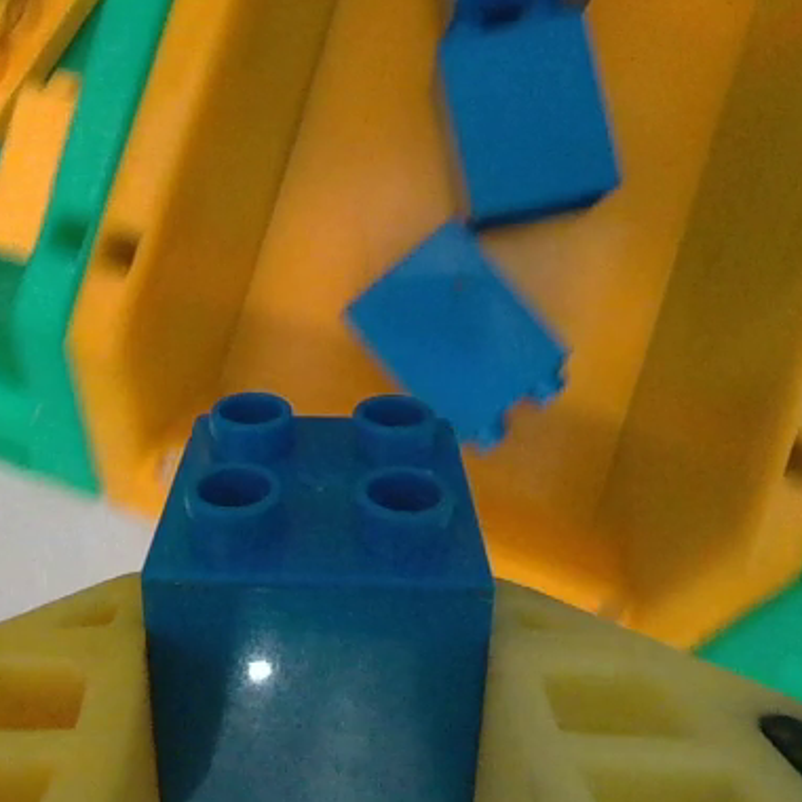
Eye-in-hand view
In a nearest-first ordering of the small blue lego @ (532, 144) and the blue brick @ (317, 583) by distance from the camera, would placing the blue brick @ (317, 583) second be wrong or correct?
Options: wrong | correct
wrong
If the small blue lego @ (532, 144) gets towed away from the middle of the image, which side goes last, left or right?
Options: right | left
left
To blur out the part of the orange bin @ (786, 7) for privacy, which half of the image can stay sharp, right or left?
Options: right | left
left
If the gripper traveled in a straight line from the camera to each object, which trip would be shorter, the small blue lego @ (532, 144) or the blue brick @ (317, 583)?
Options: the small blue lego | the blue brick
the blue brick
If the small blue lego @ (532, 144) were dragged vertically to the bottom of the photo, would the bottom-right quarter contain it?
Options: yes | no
yes
